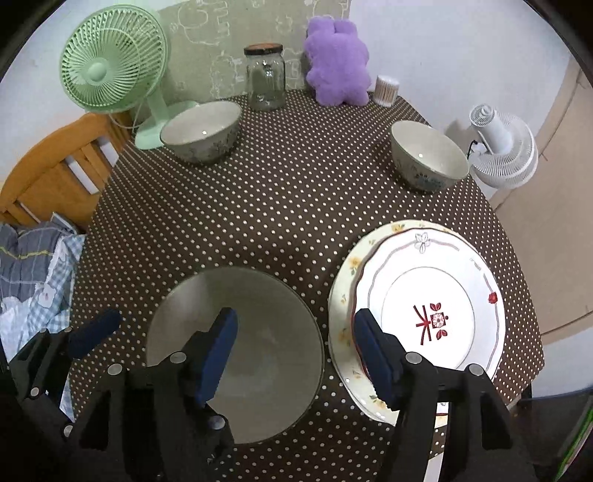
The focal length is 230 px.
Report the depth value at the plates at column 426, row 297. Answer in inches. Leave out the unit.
7.6
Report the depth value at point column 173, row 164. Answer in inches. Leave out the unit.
12.6
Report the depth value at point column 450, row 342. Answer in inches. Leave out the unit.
6.7
